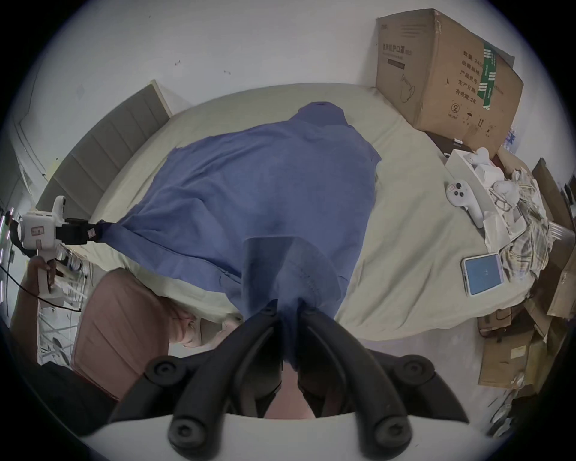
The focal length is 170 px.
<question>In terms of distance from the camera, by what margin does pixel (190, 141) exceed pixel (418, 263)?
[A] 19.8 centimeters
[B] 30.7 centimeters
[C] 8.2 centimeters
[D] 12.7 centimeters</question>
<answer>B</answer>
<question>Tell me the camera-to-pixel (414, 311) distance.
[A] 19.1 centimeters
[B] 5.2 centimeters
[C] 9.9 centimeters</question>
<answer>A</answer>
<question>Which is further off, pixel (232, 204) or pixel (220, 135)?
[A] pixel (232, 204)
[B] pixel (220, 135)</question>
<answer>B</answer>
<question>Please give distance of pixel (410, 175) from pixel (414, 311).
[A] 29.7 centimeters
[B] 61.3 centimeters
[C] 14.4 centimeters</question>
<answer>A</answer>
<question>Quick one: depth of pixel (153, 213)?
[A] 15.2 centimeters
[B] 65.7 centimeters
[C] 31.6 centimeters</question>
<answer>C</answer>
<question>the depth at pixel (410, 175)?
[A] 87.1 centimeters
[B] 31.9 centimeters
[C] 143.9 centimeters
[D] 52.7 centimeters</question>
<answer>B</answer>
